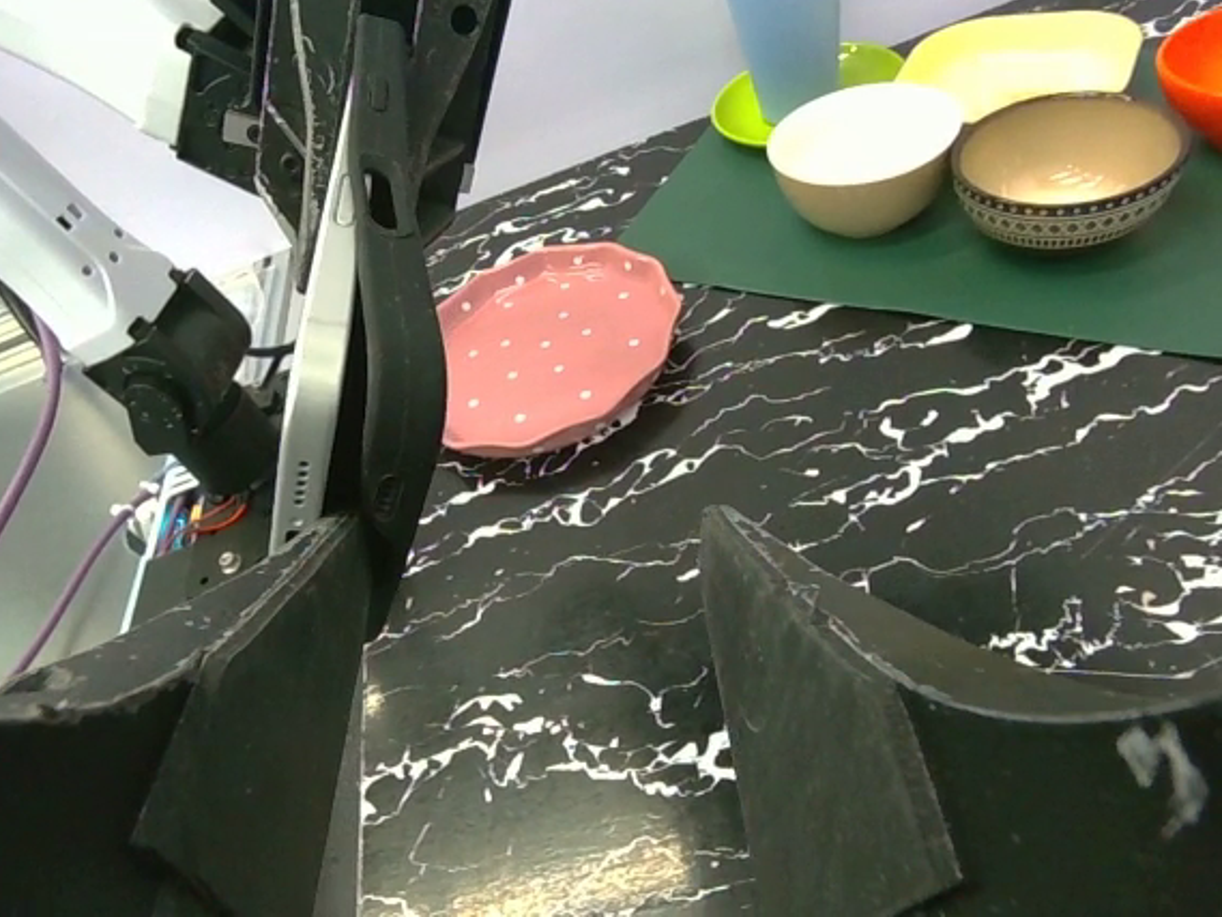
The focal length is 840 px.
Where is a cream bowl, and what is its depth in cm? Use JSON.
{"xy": [860, 157], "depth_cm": 55.8}
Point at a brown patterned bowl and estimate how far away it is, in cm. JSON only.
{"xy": [1051, 166], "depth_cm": 49.1}
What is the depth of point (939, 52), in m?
0.622
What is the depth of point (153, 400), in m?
0.485
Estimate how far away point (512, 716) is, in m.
0.402
